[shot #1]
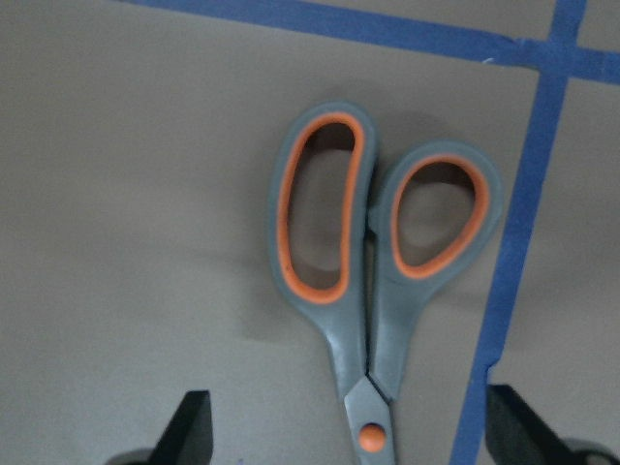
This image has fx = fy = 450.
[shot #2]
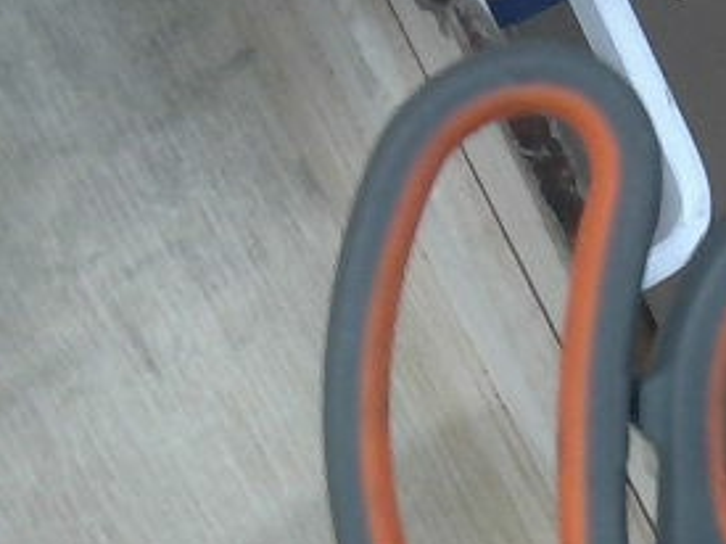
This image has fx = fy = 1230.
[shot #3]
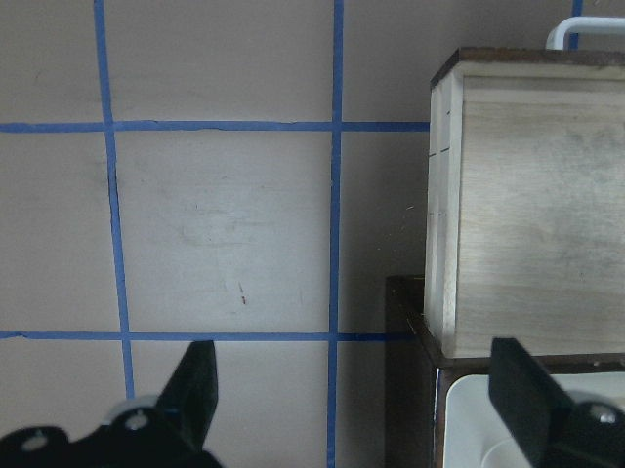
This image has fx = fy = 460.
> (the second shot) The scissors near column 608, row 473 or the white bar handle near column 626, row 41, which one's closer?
scissors
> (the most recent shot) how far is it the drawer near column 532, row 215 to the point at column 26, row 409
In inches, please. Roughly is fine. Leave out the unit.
23
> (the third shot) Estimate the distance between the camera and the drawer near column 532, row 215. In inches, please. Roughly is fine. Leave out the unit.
15
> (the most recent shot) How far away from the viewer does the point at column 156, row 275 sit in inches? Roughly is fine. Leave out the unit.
20
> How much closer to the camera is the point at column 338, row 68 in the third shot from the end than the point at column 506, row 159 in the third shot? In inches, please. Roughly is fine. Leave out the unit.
9
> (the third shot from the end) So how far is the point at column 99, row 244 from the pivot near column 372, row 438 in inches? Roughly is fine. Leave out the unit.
5
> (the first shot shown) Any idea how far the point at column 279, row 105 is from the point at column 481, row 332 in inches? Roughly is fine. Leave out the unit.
4
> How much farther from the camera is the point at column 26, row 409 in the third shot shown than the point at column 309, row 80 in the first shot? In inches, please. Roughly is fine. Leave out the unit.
15
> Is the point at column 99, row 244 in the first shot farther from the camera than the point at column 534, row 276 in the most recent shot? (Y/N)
N
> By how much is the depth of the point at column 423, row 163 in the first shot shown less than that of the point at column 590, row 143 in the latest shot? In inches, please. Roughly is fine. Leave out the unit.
9
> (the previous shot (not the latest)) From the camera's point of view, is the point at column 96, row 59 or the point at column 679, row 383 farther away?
point at column 96, row 59
